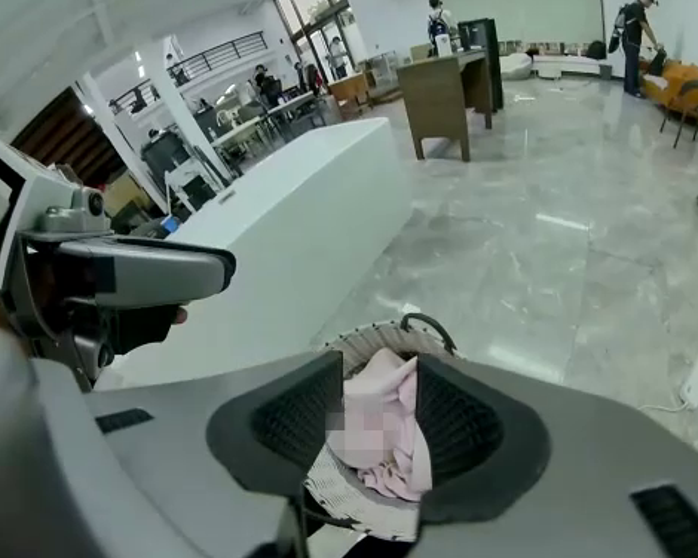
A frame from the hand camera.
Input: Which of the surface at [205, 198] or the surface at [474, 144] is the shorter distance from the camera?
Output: That would be the surface at [474, 144].
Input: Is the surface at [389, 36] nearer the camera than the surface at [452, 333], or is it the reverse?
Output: Pretty sure it's the surface at [452, 333].
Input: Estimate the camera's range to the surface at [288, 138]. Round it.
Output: The camera is 3.3 m from the surface at [288, 138].
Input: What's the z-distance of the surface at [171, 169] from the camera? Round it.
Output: 2.7 m or so.
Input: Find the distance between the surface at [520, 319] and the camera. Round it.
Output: The camera is 0.7 m from the surface at [520, 319].
